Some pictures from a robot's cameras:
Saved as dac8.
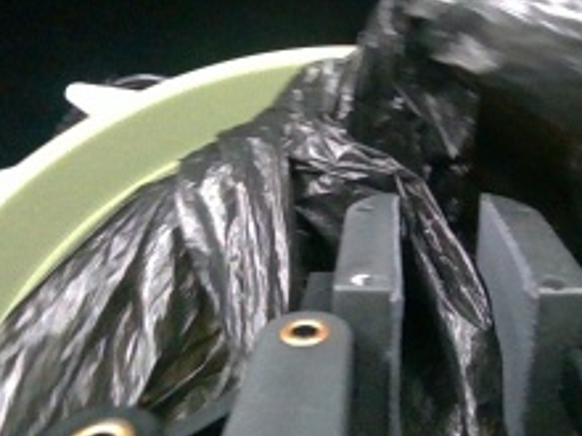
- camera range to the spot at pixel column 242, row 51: 1.228 m.
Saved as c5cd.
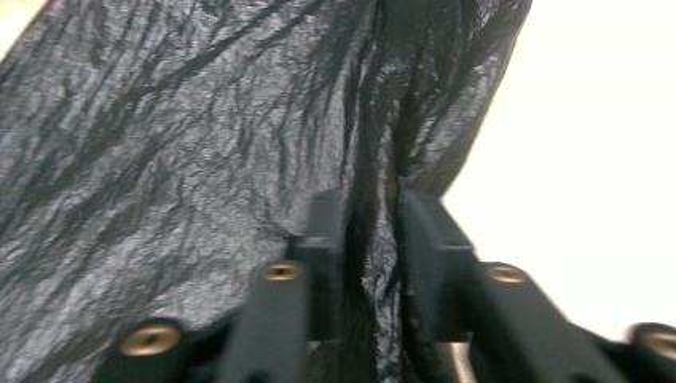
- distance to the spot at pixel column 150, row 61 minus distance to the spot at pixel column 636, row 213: 0.044 m.
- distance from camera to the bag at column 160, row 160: 0.142 m.
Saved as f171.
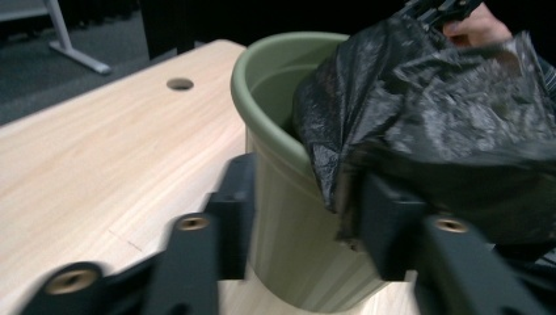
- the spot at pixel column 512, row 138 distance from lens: 0.082 m.
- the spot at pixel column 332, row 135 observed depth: 0.107 m.
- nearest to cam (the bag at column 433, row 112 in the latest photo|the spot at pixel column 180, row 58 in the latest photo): The bag at column 433, row 112 in the latest photo.
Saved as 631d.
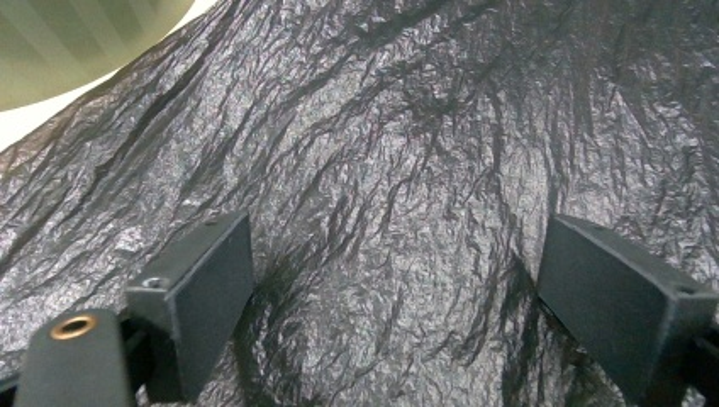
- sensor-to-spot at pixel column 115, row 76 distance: 0.142 m.
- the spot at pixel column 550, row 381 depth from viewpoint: 0.093 m.
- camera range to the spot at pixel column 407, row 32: 0.155 m.
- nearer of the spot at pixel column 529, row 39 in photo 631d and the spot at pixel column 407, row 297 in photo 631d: The spot at pixel column 407, row 297 in photo 631d.
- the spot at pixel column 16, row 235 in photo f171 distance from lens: 0.283 m.
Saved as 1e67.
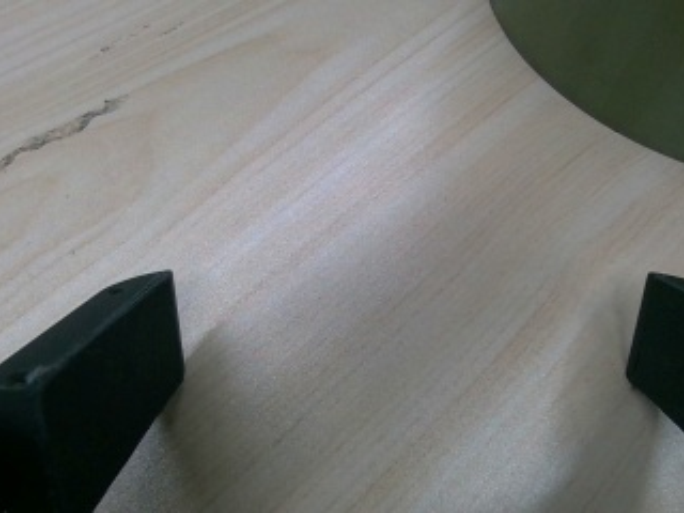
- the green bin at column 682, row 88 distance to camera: 0.103 m.
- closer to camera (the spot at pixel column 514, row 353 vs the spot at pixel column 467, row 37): The spot at pixel column 514, row 353.
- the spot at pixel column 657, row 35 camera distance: 0.099 m.
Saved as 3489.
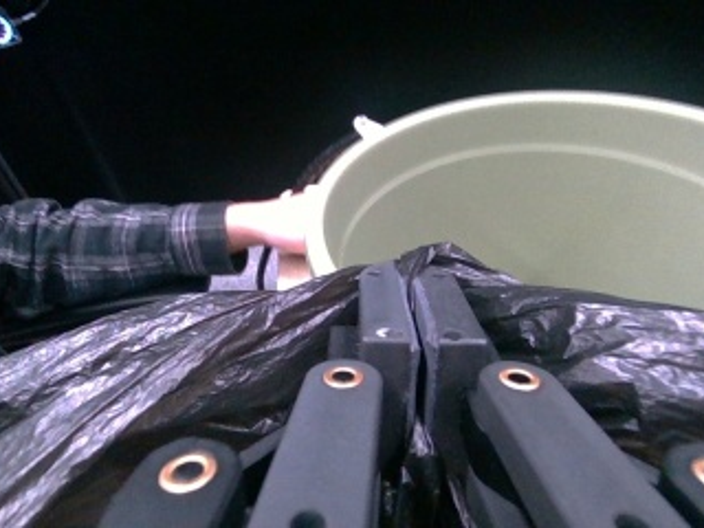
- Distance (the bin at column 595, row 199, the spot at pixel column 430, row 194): 0.101 m.
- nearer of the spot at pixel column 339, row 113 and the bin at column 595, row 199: The bin at column 595, row 199.
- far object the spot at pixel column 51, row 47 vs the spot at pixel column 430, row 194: The spot at pixel column 51, row 47.
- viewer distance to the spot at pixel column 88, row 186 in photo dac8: 0.231 m.
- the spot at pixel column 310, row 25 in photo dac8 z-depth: 1.211 m.
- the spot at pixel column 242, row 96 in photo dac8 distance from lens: 0.237 m.
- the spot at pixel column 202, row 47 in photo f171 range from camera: 0.678 m.
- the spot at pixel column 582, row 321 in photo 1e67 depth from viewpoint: 0.101 m.
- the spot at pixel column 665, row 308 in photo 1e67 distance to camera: 0.076 m.
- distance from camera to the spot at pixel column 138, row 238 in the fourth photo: 0.111 m.
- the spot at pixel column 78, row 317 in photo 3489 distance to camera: 0.483 m.
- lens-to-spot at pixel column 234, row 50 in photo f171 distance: 0.694 m.
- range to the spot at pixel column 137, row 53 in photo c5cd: 0.163 m.
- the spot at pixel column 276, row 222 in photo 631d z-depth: 0.114 m.
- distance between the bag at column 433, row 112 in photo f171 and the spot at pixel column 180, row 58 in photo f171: 0.626 m.
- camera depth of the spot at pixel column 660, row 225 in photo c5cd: 0.115 m.
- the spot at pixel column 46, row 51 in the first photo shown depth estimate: 1.166 m.
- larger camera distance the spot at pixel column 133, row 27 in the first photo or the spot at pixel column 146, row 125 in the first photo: The spot at pixel column 133, row 27 in the first photo.
